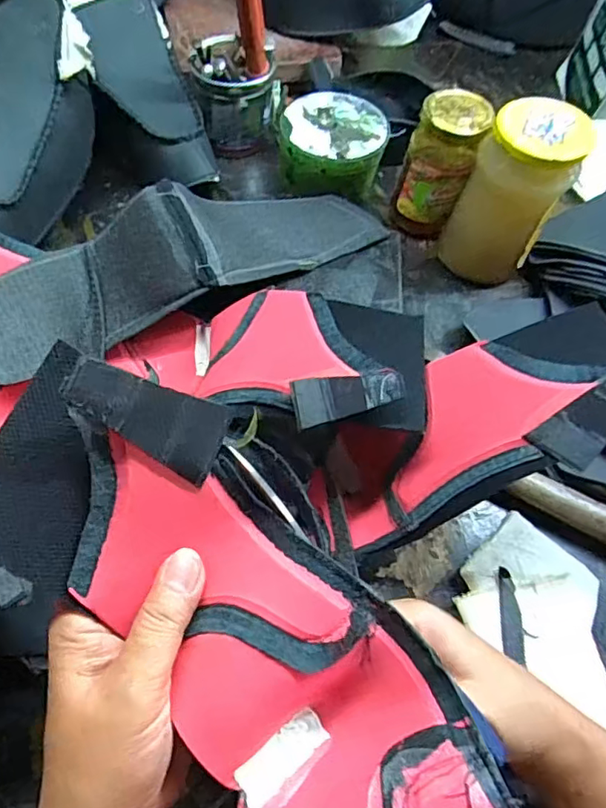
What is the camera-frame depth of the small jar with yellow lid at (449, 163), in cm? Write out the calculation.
Opposite edges: (467, 90), (415, 236)
Physical size across the line of sight ≈ 13.9 cm
Size in the image = √((467 − 415)² + (236 − 90)²) = 155 px
Focal length ≈ 550 px
Depth = focal length × physical size ÷ size in the image = 550 × 13.9 ÷ 155 = 49.3 cm
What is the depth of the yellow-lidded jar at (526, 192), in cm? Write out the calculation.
Opposite edges: (562, 101), (460, 278)
Physical size across the line of sight ≈ 17.3 cm
Size in the image = √((562 − 460)² + (278 − 101)²) = 204 px
Depth = focal length × physical size ÷ size in the image = 550 × 17.3 ÷ 204 = 46.6 cm
